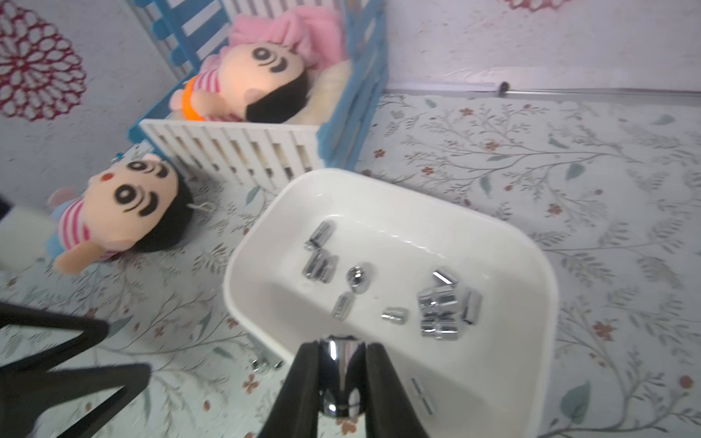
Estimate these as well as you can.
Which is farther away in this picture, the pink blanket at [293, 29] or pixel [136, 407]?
pink blanket at [293, 29]
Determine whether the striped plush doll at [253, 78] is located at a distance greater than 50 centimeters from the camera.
No
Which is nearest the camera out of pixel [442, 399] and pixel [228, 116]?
pixel [442, 399]
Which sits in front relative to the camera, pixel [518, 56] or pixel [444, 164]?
pixel [444, 164]
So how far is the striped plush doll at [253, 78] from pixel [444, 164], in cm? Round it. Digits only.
26
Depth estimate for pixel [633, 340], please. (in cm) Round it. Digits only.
22
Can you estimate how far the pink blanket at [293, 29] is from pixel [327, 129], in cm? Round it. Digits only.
18
